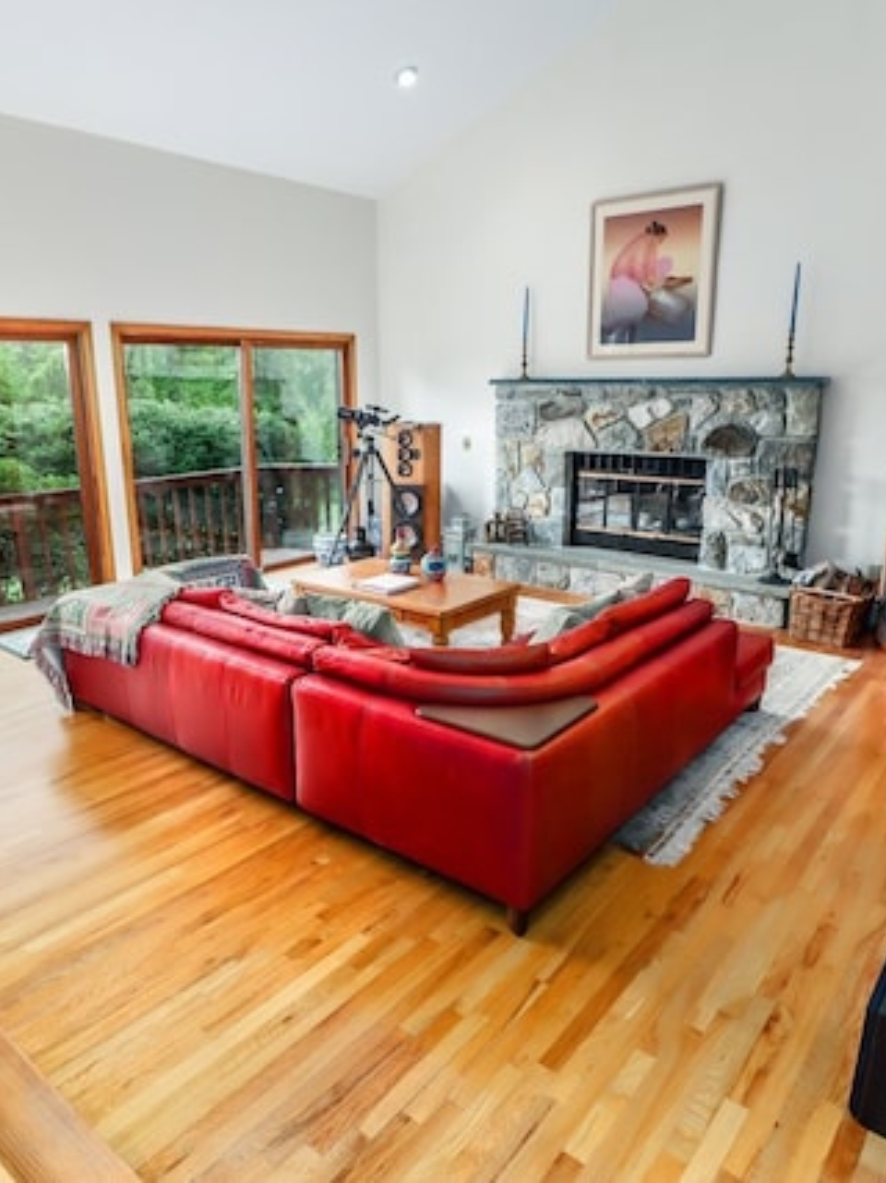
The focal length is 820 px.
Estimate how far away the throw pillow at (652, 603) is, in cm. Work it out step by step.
Edge pixels: (613, 623), (692, 584)
True size ~ 33.3 cm
Size in the image = sqrt((692 - 613)**2 + (623 - 584)**2) = 88 px
Distance from the camera = focal length * true size / size in the image = 820 * 33.3 / 88 = 310.3 cm
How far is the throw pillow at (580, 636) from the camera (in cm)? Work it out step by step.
Edge pixels: (550, 654), (614, 622)
True size ~ 23.6 cm
Size in the image = sqrt((614 - 550)**2 + (654 - 622)**2) = 72 px
Distance from the camera = focal length * true size / size in the image = 820 * 23.6 / 72 = 268.8 cm
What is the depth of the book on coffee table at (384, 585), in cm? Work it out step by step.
Edge pixels: (353, 583), (421, 583)
True size ~ 37.4 cm
Size in the image = 421 - 353 = 68 px
Distance from the camera = focal length * true size / size in the image = 820 * 37.4 / 68 = 451.0 cm
